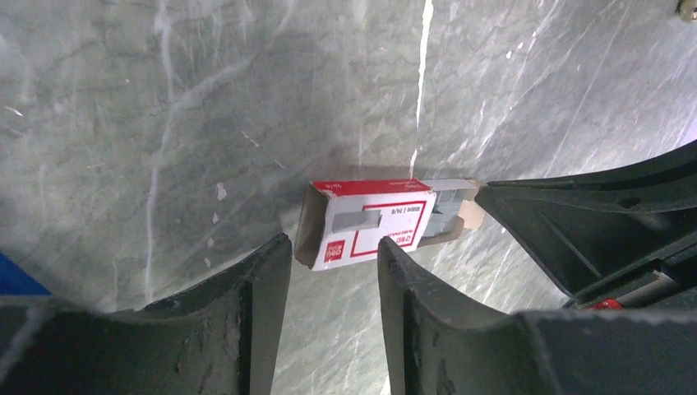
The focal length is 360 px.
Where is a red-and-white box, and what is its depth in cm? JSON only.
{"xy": [357, 211], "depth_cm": 15.5}
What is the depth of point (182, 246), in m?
0.132
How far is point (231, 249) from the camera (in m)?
0.145
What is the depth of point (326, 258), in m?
0.157
